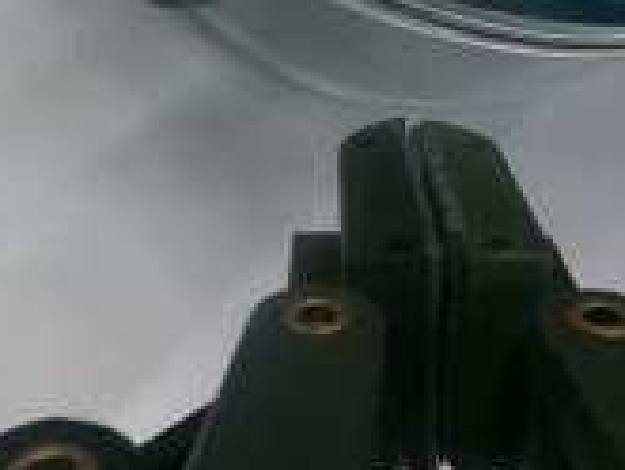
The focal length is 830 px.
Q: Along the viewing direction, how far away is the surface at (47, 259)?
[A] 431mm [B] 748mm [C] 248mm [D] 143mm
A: [D]
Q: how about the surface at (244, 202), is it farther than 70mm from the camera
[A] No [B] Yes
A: [B]
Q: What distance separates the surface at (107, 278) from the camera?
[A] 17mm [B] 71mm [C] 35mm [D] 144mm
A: [D]
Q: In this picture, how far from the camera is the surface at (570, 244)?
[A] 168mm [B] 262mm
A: [A]
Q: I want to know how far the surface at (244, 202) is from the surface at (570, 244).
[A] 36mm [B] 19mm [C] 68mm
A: [C]
